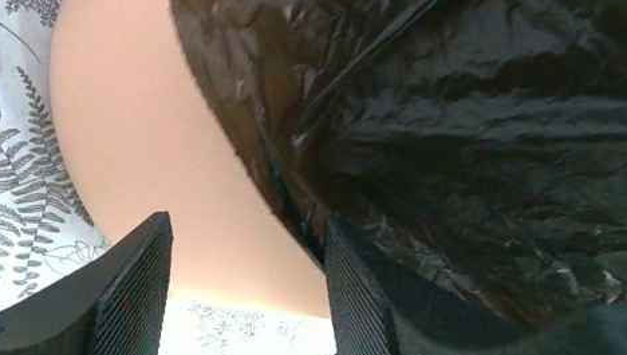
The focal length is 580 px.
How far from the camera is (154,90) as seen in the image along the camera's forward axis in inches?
6.80

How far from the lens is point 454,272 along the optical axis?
0.132 m

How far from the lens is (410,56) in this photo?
4.59 inches

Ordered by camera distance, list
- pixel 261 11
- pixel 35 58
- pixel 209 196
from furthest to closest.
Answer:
pixel 35 58 → pixel 209 196 → pixel 261 11

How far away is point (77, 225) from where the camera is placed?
9.89 inches

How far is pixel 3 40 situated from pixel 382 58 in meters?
0.178

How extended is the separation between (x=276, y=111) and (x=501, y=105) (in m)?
0.048

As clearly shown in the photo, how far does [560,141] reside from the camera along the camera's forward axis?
11.0 cm

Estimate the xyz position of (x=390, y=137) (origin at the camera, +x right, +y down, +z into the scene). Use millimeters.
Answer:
(16, -9, 122)

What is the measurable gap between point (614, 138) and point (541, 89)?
15 mm

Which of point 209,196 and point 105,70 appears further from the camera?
point 105,70

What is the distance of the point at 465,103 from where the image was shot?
0.376ft

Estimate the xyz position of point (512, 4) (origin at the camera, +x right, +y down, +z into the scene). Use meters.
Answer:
(0.036, -0.032, 0.108)

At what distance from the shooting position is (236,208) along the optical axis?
0.166 meters

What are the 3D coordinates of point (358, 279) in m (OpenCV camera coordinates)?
(0.007, 0.018, 0.103)

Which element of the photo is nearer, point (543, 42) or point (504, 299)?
point (543, 42)

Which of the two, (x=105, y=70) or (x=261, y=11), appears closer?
(x=261, y=11)

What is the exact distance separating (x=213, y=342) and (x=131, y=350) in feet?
0.806

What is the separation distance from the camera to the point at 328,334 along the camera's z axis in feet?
1.455

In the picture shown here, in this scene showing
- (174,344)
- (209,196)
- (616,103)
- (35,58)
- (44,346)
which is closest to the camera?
(44,346)

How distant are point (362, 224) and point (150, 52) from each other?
8.5 centimetres

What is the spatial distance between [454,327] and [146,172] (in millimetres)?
133

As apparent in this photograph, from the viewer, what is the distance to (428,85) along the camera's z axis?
4.59 inches
